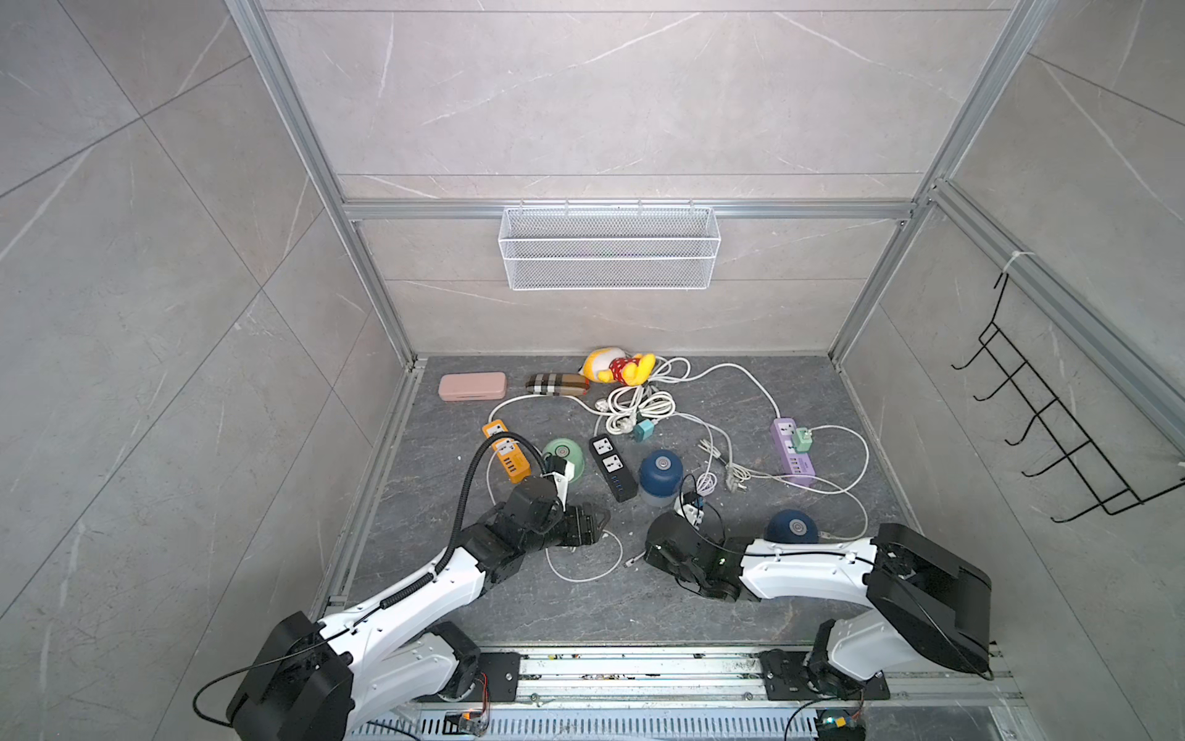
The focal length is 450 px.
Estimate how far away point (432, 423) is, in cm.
109.4
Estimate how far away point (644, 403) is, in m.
1.083
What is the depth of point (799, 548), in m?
0.563
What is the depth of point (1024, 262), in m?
0.704
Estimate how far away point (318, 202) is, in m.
0.894
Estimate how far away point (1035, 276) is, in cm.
68.2
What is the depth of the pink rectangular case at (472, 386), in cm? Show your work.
Physical size ≈ 17.2 cm
Endpoints: (438, 387), (506, 384)
Apparent size = √((506 − 438)² + (387 − 384)²) = 68 px
Distance from the camera = focal length × physical size / apparent size = 450 × 17.2 / 68 = 113.8 cm
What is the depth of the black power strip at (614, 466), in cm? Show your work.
Physical size ≈ 16.8 cm
Endpoints: (595, 434), (634, 499)
Apparent size = √((634 − 595)² + (499 − 434)²) = 76 px
Distance from the camera = focal length × physical size / apparent size = 450 × 16.8 / 76 = 99.5 cm
